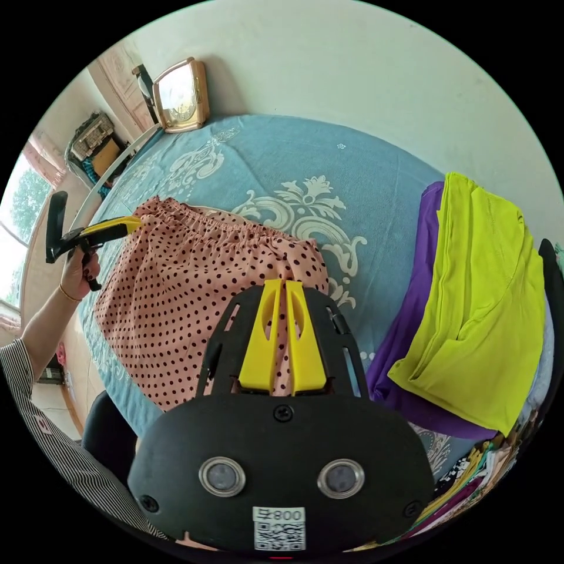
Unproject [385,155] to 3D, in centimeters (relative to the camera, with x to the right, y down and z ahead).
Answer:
(30.1, -39.4, 34.1)

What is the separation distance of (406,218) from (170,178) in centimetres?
75.6

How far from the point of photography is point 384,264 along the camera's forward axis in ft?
0.92

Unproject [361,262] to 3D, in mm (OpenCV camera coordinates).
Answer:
(142, -45, 286)

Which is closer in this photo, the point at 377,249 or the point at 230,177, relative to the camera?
the point at 377,249

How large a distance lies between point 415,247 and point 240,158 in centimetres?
52.7

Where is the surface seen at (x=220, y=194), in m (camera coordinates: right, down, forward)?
(-0.169, -0.240, 0.371)

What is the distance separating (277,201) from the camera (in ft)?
1.11

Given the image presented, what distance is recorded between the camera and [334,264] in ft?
0.96

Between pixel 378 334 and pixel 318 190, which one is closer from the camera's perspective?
pixel 378 334

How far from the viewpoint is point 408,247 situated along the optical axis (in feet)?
0.92

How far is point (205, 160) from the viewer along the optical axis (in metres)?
0.43

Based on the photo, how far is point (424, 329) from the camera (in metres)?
0.16

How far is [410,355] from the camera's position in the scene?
156 millimetres

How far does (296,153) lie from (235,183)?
7.63 inches

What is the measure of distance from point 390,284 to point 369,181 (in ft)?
0.85

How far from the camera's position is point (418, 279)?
0.23 m

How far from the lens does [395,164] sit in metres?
0.33

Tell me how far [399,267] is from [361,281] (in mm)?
93

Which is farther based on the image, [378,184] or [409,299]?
[378,184]

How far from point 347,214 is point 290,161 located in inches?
8.89
